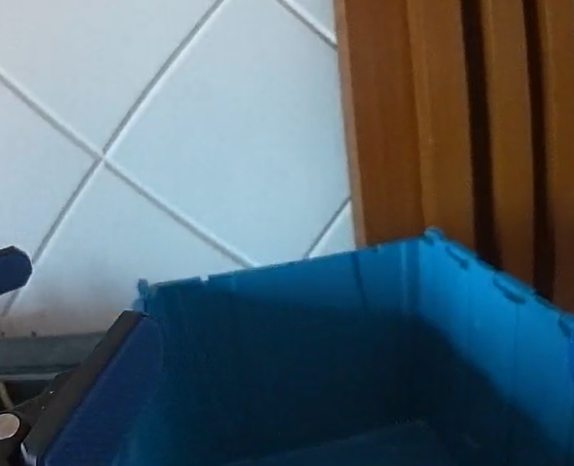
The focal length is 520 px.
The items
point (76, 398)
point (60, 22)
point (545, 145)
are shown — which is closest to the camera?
point (76, 398)

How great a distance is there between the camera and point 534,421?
1.450 ft

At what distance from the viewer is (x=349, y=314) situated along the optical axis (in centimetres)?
68.4

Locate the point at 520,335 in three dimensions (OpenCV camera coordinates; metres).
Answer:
(0.221, 0.105, 0.460)

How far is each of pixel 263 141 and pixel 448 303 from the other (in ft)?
1.49

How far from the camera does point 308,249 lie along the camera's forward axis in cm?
97.9

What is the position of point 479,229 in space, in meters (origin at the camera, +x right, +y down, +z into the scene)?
(0.360, -0.002, 0.930)

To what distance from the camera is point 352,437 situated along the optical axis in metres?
0.72

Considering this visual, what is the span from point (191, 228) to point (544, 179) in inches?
26.78

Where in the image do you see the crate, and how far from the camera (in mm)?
(293, 269), 661 mm

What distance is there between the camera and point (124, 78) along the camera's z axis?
0.82 meters

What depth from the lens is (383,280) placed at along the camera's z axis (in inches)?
26.88

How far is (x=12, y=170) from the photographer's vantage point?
0.81 meters

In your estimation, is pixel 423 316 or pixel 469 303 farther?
pixel 423 316

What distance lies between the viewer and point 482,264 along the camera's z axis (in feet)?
1.75

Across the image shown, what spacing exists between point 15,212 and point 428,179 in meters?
0.72

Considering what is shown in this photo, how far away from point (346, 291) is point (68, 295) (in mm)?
523

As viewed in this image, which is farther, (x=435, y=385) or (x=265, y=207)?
(x=265, y=207)
